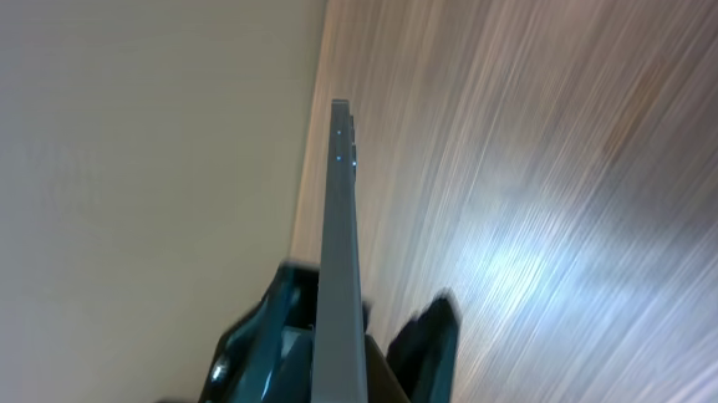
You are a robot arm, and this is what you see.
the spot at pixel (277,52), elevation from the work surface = 0.071m.
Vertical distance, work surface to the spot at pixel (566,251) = 0.000m.
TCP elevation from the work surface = 0.341m.
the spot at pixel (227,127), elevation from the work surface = 0.140m.
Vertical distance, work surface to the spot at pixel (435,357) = 0.294m.
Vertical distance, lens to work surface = 0.391m.
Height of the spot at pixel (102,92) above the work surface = 0.288m.
